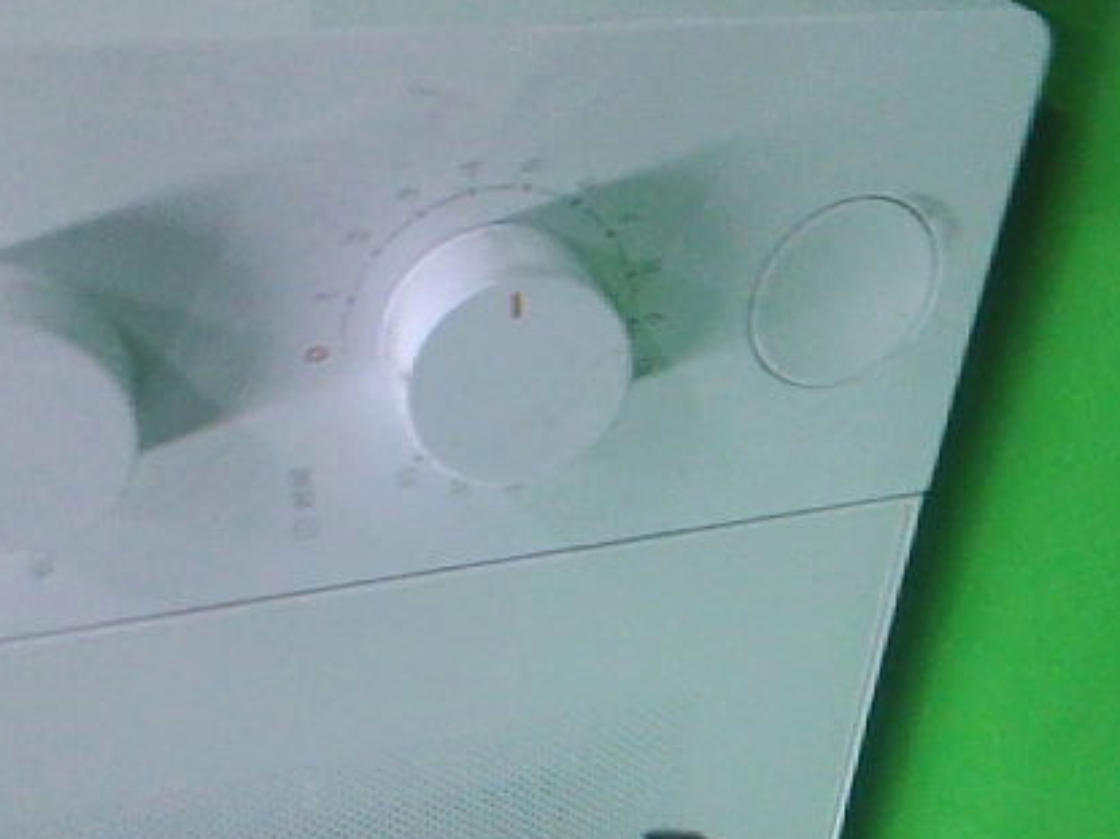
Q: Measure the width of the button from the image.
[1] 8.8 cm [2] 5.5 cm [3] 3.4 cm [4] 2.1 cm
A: 3
